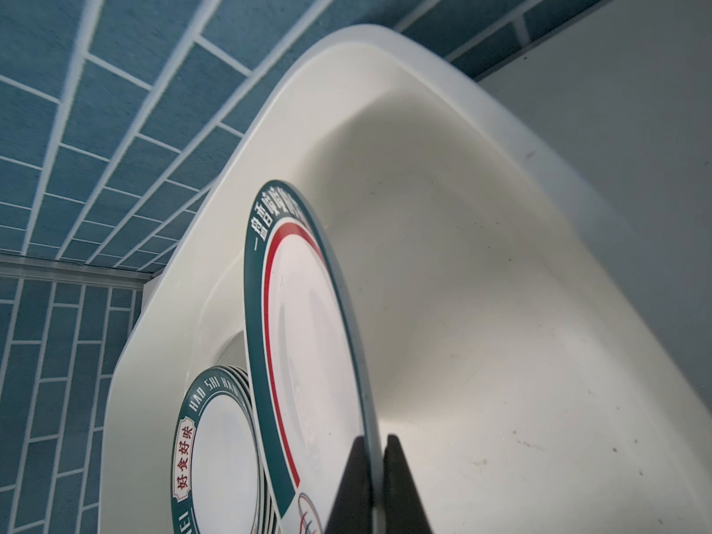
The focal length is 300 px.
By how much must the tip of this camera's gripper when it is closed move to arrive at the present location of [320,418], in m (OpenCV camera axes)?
(-0.022, 0.020, 0.063)

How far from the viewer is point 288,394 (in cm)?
18.6

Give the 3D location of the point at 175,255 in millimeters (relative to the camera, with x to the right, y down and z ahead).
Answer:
(-149, -8, 260)

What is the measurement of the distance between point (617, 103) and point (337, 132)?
0.151 metres

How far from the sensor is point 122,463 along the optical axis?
12.74 inches

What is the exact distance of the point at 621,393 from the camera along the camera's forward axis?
11.9 centimetres

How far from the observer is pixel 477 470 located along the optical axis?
6.14 inches

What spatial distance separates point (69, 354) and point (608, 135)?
2.705ft

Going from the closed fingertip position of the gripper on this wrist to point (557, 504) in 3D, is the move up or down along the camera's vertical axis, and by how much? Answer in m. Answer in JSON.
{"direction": "down", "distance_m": 0.049}

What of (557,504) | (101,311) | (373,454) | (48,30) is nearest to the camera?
(373,454)

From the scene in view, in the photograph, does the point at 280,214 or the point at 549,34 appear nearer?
the point at 280,214

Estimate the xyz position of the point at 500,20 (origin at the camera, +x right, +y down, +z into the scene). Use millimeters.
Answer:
(87, -139, 182)

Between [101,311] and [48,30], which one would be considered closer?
[48,30]

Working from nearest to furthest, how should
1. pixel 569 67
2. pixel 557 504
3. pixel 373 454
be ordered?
pixel 373 454 < pixel 557 504 < pixel 569 67

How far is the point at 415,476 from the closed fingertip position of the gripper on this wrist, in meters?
0.117

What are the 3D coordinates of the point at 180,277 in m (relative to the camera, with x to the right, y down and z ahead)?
(-0.154, 0.010, 0.275)

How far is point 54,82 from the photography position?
232mm

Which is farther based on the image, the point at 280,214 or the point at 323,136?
the point at 323,136

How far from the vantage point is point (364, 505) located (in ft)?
0.213

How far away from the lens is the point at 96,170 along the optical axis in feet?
1.086

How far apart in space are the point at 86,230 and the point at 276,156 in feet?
1.407

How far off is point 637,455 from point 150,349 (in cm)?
39.6

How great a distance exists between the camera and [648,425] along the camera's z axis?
0.112 m

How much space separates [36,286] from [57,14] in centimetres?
58.4

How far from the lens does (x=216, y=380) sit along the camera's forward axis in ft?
1.000

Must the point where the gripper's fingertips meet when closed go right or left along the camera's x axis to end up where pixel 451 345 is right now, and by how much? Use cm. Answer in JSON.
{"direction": "right", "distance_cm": 5.3}

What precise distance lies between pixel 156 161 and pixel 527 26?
0.340 metres
